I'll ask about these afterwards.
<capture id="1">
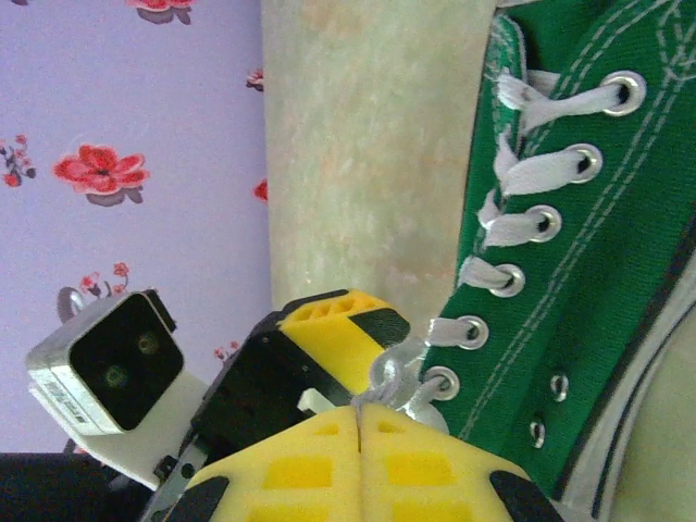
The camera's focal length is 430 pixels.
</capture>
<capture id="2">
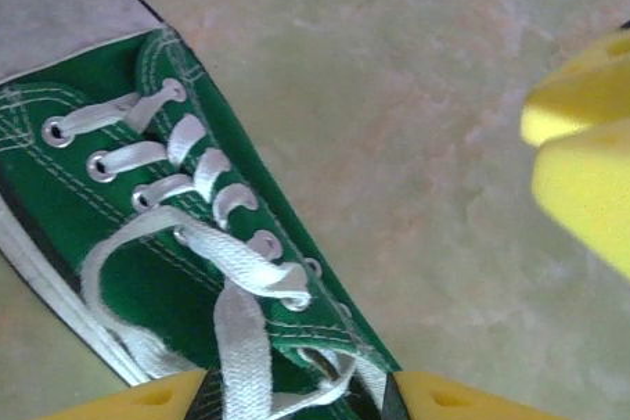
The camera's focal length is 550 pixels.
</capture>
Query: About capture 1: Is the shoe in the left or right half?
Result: right
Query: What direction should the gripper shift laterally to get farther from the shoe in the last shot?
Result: right
